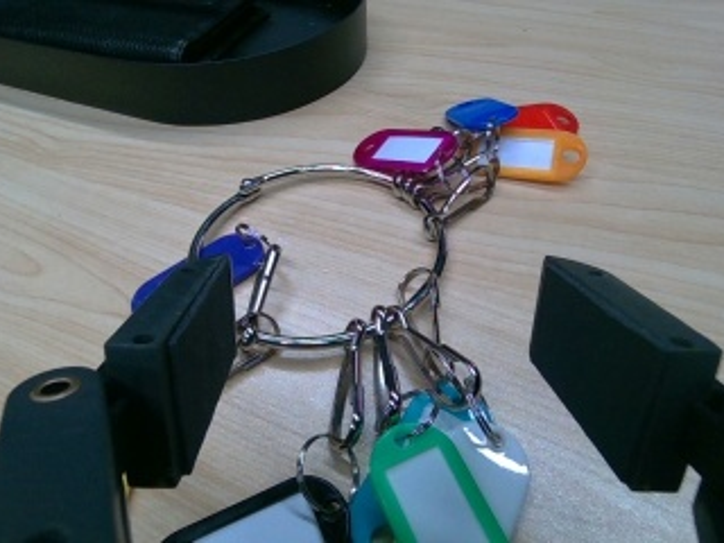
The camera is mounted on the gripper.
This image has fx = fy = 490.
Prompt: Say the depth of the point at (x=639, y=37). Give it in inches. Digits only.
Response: 11

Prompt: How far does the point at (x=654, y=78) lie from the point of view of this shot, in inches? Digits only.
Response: 10

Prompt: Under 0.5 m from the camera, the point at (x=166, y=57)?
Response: yes

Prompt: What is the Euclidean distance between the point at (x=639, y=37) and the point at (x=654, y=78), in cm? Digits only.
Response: 5

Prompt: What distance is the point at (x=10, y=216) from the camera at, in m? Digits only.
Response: 0.19

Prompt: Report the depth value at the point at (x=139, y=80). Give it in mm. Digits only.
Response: 216

